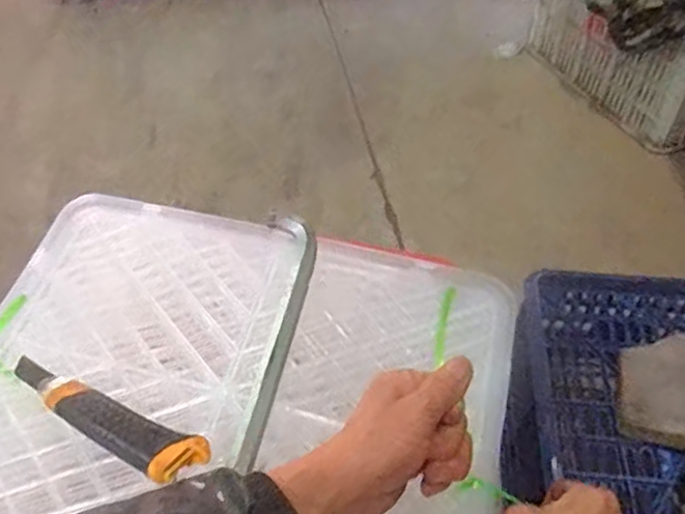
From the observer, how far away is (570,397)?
0.76 metres

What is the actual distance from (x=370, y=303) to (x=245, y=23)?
134.5 cm

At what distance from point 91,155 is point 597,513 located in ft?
3.92

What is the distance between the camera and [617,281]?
87.5 cm

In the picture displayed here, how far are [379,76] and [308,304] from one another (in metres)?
1.02

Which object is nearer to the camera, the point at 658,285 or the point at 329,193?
the point at 658,285

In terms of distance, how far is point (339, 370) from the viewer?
0.53 meters

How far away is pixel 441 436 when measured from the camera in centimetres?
42.5

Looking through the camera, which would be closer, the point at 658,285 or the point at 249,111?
the point at 658,285

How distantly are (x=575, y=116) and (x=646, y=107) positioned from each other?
13.6cm

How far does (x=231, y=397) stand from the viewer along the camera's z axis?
0.49 m

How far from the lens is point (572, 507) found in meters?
0.43

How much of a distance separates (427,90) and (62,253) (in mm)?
1062

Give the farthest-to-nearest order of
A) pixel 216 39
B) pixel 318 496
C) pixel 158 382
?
pixel 216 39, pixel 158 382, pixel 318 496

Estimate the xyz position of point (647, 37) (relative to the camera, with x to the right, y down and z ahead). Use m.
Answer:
(0.551, -0.397, 1.173)

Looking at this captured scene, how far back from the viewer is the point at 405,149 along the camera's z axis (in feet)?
4.23

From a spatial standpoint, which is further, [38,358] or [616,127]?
[616,127]

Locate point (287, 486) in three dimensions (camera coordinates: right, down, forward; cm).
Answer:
(-3.3, 13.7, 38.0)

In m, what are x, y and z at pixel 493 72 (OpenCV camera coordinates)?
(0.350, -0.429, 1.491)

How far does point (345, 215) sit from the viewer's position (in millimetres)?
1218

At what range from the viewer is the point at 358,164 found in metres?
1.27

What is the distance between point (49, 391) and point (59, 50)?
1.36m

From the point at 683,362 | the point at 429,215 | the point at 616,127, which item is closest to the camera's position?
the point at 683,362
